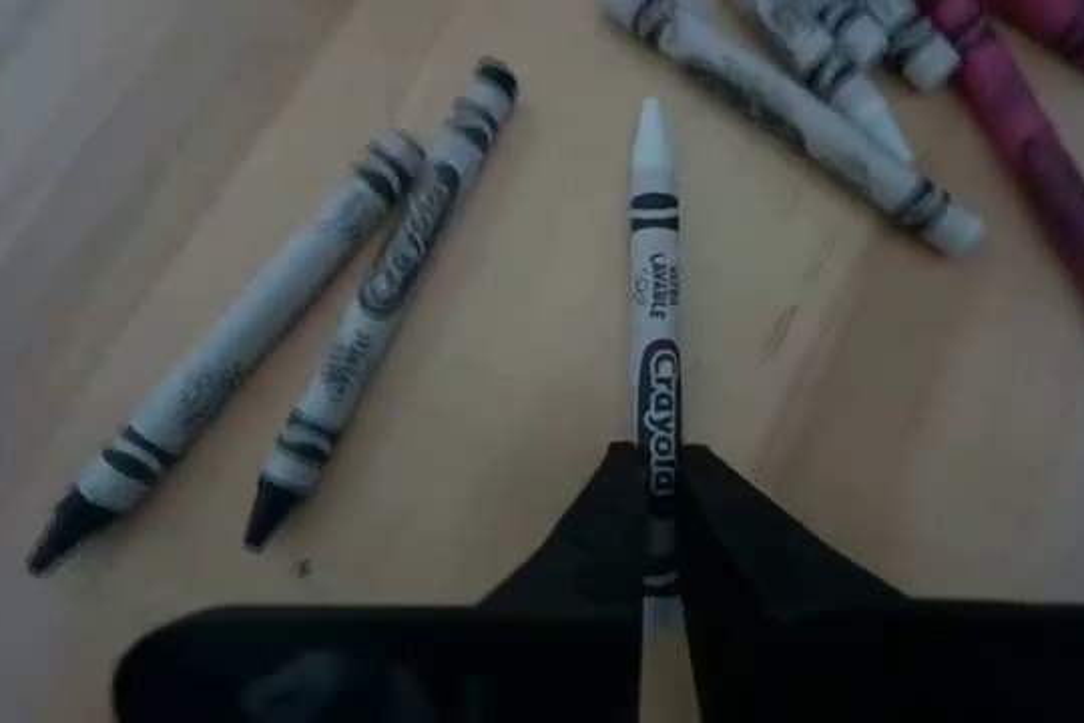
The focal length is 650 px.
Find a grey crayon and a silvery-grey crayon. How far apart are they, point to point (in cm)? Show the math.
Grey crayon: pixel (757, 89), depth ~ 11.8 cm
Silvery-grey crayon: pixel (189, 394), depth ~ 10.4 cm
Gap across the image ~ 10.9 cm
Depth gap = 11.8 - 10.4 = 1.4 cm
Straight-line distance = sqrt(gap across the image**2 + depth gap**2) = sqrt(10.9**2 + 1.4**2) = 11.0 cm
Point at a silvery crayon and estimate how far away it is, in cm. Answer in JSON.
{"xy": [828, 73], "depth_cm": 11.9}
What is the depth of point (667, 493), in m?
0.099
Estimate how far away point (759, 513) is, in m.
0.079
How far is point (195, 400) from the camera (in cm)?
10.4
